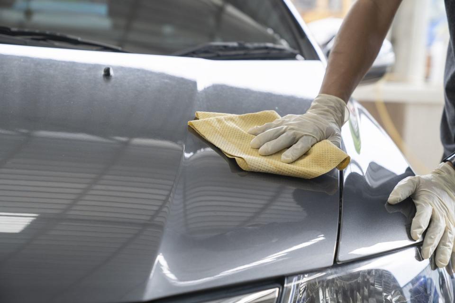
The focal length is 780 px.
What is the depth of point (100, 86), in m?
1.614
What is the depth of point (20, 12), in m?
2.187
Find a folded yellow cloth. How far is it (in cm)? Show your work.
Location: (250, 157)
Endpoints: (189, 121), (343, 168)
Size in the image = √((343 − 189)² + (168 − 121)²) = 161 px
Actual size ≈ 30.2 cm
Depth = focal length × actual size / size in the image = 780 × 30.2 / 161 = 146.3 cm
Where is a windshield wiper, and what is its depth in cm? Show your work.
Location: (241, 51)
Endpoints: (174, 53), (298, 51)
Size in the image = √((298 − 174)² + (53 − 51)²) = 124 px
Actual size ≈ 31.0 cm
Depth = focal length × actual size / size in the image = 780 × 31.0 / 124 = 195.0 cm
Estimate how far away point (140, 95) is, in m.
1.605
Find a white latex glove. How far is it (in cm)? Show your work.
Location: (302, 129)
Endpoints: (252, 147), (348, 111)
Size in the image = √((348 − 252)² + (147 − 111)²) = 103 px
Actual size ≈ 20.4 cm
Depth = focal length × actual size / size in the image = 780 × 20.4 / 103 = 154.5 cm
